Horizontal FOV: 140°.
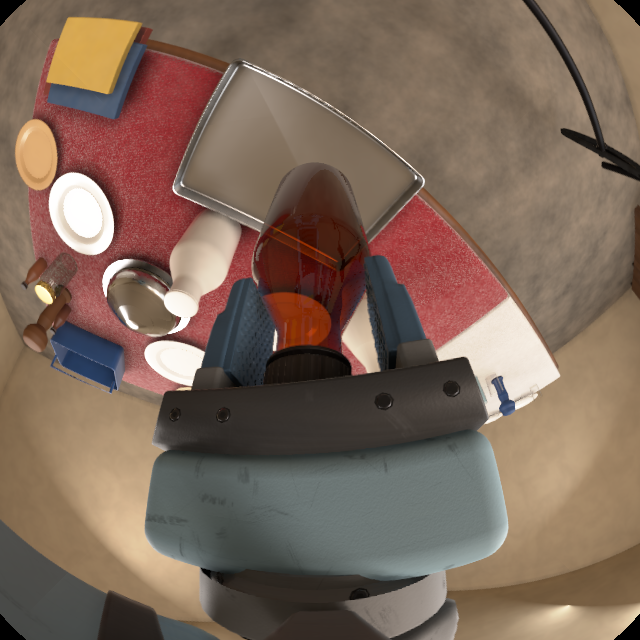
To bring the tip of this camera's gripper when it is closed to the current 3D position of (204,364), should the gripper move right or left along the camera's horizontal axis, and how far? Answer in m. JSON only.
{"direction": "left", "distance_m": 0.039}

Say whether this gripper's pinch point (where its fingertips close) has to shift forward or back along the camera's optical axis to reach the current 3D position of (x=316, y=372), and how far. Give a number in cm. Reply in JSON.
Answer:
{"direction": "back", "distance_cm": 5.3}

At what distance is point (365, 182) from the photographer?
1.392 feet

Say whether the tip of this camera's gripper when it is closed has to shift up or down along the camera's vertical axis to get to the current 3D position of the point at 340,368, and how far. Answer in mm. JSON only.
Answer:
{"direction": "down", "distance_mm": 28}

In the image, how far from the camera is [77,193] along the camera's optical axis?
13.77 inches

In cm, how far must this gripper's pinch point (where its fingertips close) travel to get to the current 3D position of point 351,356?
73.3

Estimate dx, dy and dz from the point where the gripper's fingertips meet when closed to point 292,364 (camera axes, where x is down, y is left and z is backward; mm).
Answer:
(26, 6, 51)

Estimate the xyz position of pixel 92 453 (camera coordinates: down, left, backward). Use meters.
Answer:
(1.642, 2.799, -2.052)

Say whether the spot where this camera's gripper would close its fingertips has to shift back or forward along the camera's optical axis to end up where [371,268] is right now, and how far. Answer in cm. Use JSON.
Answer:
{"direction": "back", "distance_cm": 2.4}

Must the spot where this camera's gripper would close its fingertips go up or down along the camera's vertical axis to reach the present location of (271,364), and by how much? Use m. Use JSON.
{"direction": "down", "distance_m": 0.027}

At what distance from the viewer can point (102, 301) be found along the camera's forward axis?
1.961 ft

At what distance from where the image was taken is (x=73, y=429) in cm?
203.2

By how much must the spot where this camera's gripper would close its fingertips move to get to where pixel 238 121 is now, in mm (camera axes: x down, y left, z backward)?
(-311, 130, -196)

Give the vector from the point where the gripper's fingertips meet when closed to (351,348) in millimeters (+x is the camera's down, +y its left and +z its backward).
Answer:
(69, -66, -390)

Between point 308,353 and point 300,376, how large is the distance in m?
0.010

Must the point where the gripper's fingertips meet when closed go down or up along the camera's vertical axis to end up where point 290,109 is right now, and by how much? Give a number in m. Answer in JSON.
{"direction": "up", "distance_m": 0.322}

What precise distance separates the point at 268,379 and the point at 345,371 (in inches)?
0.99

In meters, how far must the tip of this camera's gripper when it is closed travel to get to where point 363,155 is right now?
0.380

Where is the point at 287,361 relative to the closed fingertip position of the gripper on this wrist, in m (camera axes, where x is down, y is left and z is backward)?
(0.025, 0.007, 0.050)
